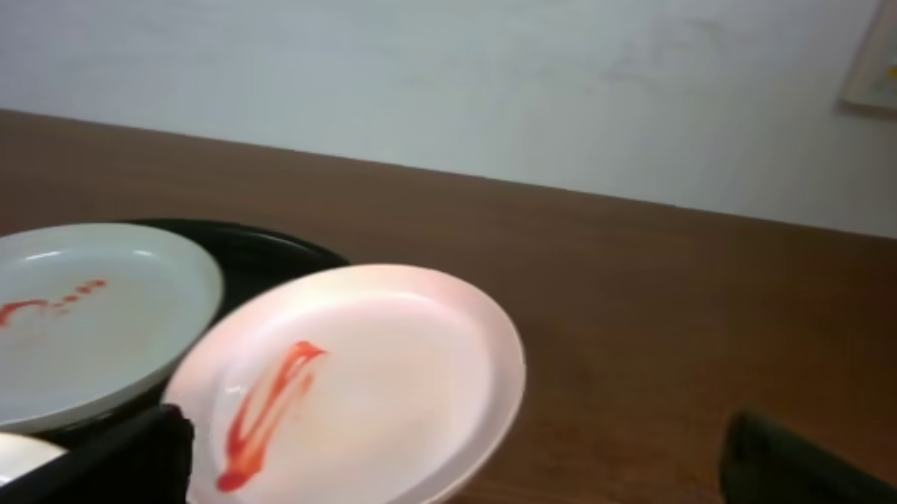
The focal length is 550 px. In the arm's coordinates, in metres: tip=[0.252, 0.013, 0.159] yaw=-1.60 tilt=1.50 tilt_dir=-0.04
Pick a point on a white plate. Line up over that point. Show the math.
White plate: at (62, 312)
Where the gripper would land: below the image
Offset right in the image ≈ -0.233 m
Offset up in the image ≈ 0.212 m
Image right, in the arm's axes = (cos(yaw), sin(yaw)) = (cos(-1.60), sin(-1.60)) = (-0.029, -1.000)
Image up, in the arm's axes = (-sin(yaw), cos(yaw)) = (1.000, -0.029)
Move = offset right × image right + offset up × image up = -0.233 × (-0.029, -1.000) + 0.212 × (1.000, -0.029) = (0.219, 0.227) m
Target = tip + move = (0.252, 0.013) + (0.219, 0.227) = (0.471, 0.240) m
Distance to move = √(0.219² + 0.227²) = 0.315 m
Already lined up (within 0.02 m)? 0.315 ≥ 0.02, so no
